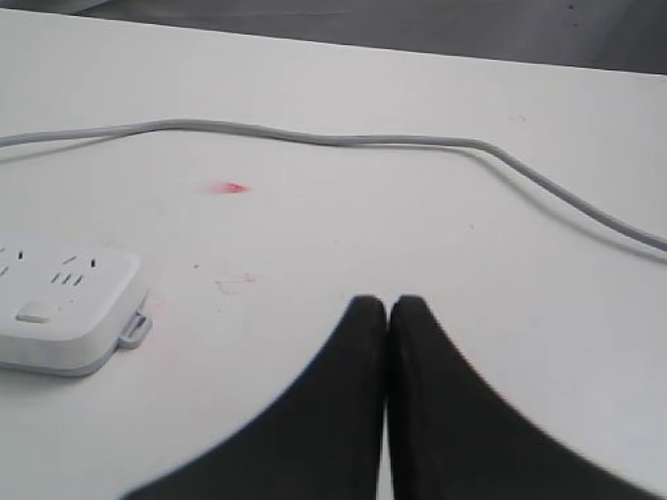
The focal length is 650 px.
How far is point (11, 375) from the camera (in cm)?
33.4
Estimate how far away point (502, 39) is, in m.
1.240
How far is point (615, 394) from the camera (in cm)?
33.5
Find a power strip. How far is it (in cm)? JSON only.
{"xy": [44, 307], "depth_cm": 33.1}
